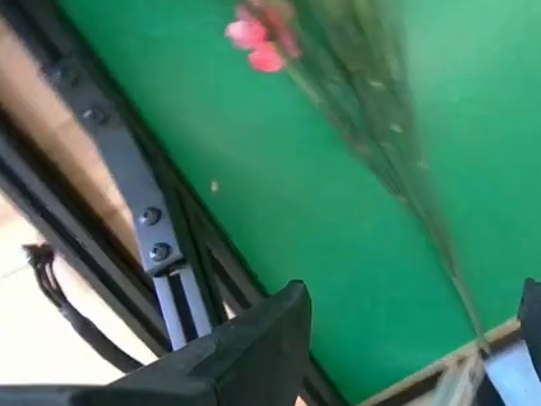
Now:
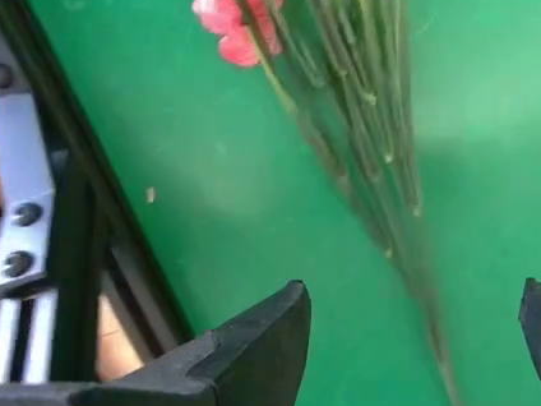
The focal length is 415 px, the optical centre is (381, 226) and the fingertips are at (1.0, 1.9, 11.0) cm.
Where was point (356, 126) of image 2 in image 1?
[367, 106]
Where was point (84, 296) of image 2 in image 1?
[204, 269]
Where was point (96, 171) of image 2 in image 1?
[172, 174]
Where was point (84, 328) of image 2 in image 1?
[213, 294]
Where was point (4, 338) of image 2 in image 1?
[166, 304]
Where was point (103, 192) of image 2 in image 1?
[181, 189]
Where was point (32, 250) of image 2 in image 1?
[165, 241]
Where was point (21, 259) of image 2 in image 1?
[161, 248]
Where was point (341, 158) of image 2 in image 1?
[358, 133]
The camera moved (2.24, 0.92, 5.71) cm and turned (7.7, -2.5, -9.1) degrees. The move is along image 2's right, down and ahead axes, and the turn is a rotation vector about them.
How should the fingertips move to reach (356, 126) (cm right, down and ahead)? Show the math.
Match in image 1: (367, 106)
Lens distortion: small
Without the rotation = (367, 106) rotated by (-7.7, 2.5, 9.1) degrees = (399, 165)
Disparity in x = 399 - 356 = 43 px
Pixels from centre = 399 - 381 = 18 px
Depth = (focal length · move right - pixels from centre · move ahead) / disparity = (415 · 2.24 - 18 · 5.71) / 43 = (929.6 - 102.78) / 43 = 826.82 / 43 = 19.2 cm
Right of the camera = (x - centre x) · depth / focal length = (356 - 381) · 19.2 / 415 = -1.2 cm
Down from the camera = (y - centre y) · depth / focal length = (126 - 226) · 19.2 / 415 = -4.6 cm
Offset = (right, down, depth) - fingertips = (-1.2, -4.6, 19.2) - (1.0, 1.9, 11.0) = (-2.2, -6.5, 8.2) cm
Is that point where the fingertips would close? no
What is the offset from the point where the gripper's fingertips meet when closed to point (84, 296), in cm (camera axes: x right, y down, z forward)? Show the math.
Match in image 1: (204, 269)
Lens distortion: small
Without the rotation = (204, 269) rotated by (-7.7, 2.5, 9.1) degrees = (213, 298)
Disparity in x = 213 - 84 = 129 px
Pixels from centre = 213 - 381 = -168 px
Depth = (focal length · move right - pixels from centre · move ahead) / disparity = (415 · 2.24 - (-168) · 5.71) / 129 = (929.6 - (-959.28)) / 129 = 1888.88 / 129 = 14.6 cm
Right of the camera ≈ -10.6 cm
Down from the camera ≈ 2.5 cm
Offset = (right, down, depth) - fingertips = (-10.6, 2.5, 14.6) - (1.0, 1.9, 11.0) = (-11.6, 0.6, 3.6) cm
Is that point where the fingertips would close? no
